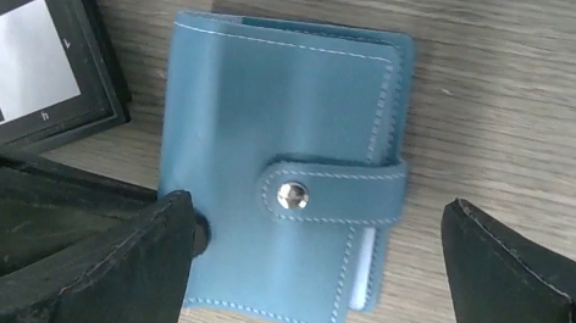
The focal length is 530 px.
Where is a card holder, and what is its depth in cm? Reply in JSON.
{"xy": [287, 90], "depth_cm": 16.4}
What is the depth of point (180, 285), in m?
0.135
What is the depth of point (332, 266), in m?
0.178
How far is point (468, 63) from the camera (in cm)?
17.5
